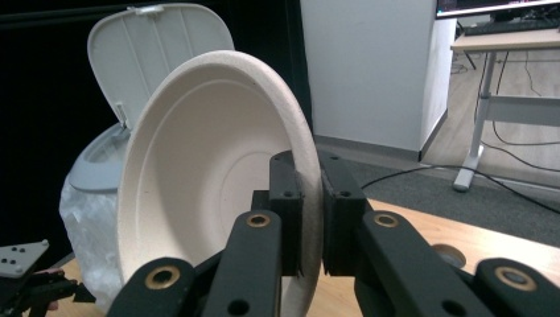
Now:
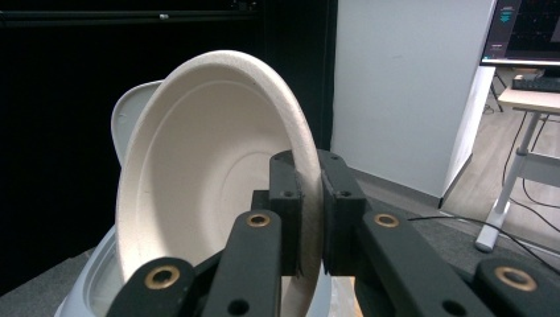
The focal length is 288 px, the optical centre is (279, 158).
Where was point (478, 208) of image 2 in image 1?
[456, 155]
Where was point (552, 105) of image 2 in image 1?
[498, 43]
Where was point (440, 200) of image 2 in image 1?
[419, 153]
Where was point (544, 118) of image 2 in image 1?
[502, 60]
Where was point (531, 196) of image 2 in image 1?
[503, 138]
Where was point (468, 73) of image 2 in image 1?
[426, 28]
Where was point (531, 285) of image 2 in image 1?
on the gripper
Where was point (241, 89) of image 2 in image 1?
moved
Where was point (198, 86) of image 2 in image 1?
moved
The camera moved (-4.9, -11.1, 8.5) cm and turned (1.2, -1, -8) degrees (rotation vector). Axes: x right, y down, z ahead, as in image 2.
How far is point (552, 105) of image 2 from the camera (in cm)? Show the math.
In image 1: (498, 43)
Lens distortion: small
Without the rotation = (498, 43) rotated by (-1.2, 1, 8) degrees = (518, 80)
Shift in x = 518 − 552 = -34 px
Pixels from centre = 518 − 279 = 239 px
Depth = (focal length × move right − pixels from centre × move ahead) / shift = (288 × (-4.9) − 239 × 8.5) / (-34) = (-1411.2 − 2031.5) / (-34) = -3442.7 / (-34) = 101.3 cm
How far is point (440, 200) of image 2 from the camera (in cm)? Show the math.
In image 1: (419, 153)
Lens distortion: small
Without the rotation = (419, 153) rotated by (-1.2, 1, 8) degrees = (424, 179)
Shift in y = 179 − 200 = -21 px
Pixels from centre = 179 − 158 = 21 px
Depth = (focal length × move down − pixels from centre × move ahead) / shift = (288 × (-11.1) − 21 × 8.5) / (-21) = (-3196.8 − 178.5) / (-21) = -3375.3 / (-21) = 160.7 cm
